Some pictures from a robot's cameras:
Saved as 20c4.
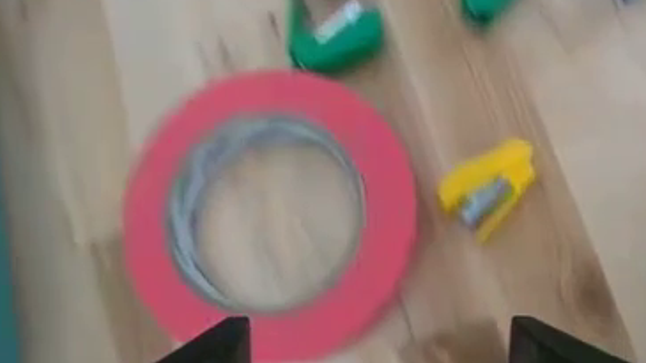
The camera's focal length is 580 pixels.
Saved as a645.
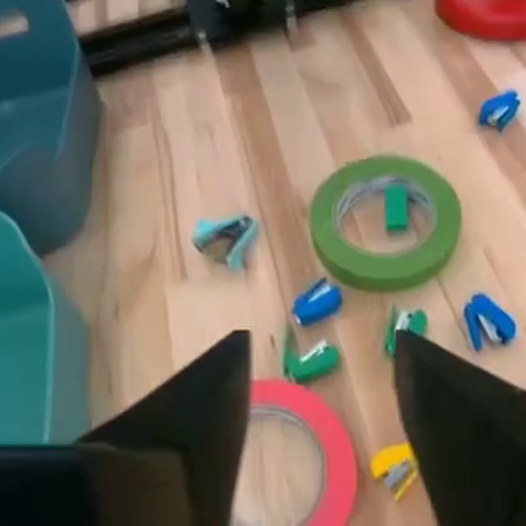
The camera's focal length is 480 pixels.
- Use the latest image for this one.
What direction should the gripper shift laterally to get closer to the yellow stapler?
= right
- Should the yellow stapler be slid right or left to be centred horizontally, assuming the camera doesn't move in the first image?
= left
